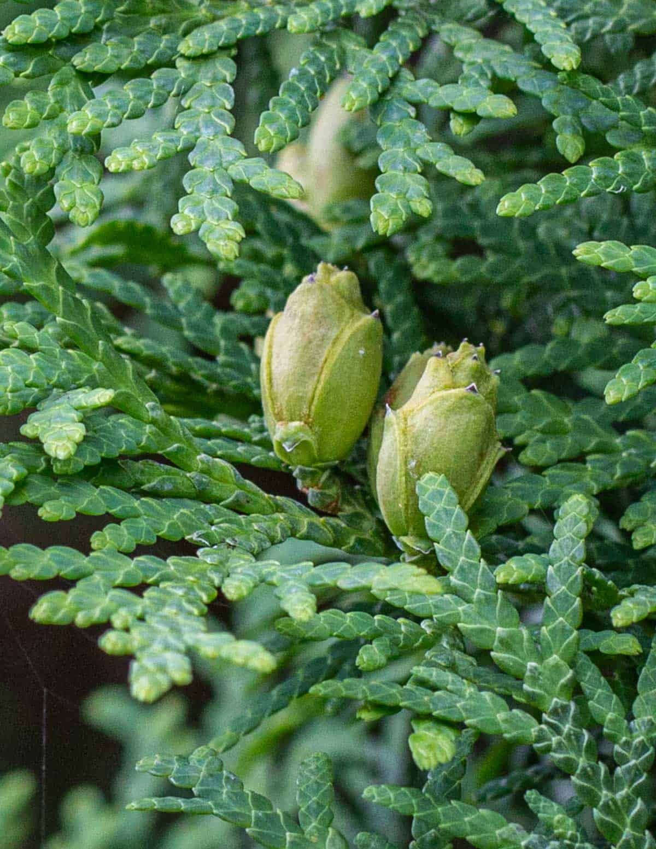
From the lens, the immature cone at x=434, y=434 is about 3 inches away.
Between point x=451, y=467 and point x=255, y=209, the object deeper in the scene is point x=255, y=209.
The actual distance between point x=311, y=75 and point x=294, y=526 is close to 1 inch.
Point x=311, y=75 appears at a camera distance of 3 inches.
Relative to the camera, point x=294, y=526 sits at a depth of 3 inches.
